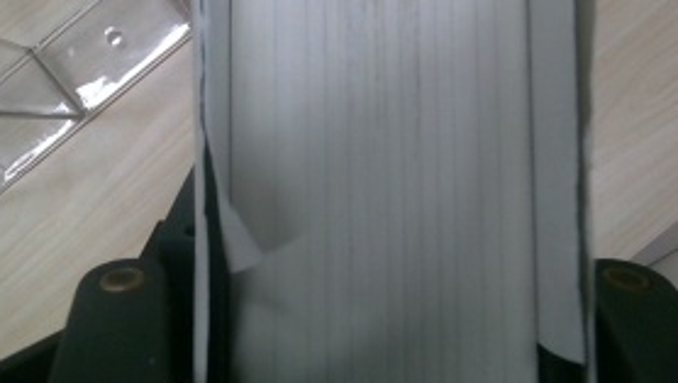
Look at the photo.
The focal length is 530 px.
> Work out whether point (415,325) or point (103,86) is the more distant one.
point (103,86)
> Point (593,186): how much farther than point (220,57), in centimetres?
25.5
> What is the distance between point (601,50) and the page block near (384,108), measured point to point, in centimetres?
29.0
> For point (601,50) and the page block near (384,108), whose distance to the camera is larger?
point (601,50)
> How far away from the viewer does point (276,259) sit, in centimetres?
7.0
> Estimate depth: point (101,298). Answer in centimetres.
6.8
